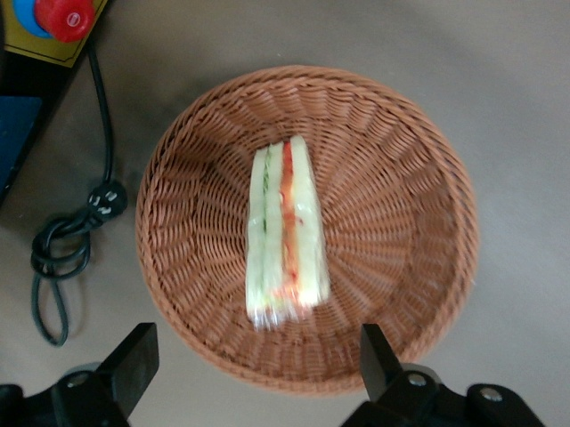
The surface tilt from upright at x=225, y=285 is 88°.
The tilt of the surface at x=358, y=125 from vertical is 29°.
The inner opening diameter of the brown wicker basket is 0.273 m.
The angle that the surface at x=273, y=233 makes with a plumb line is 44°.
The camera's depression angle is 76°.
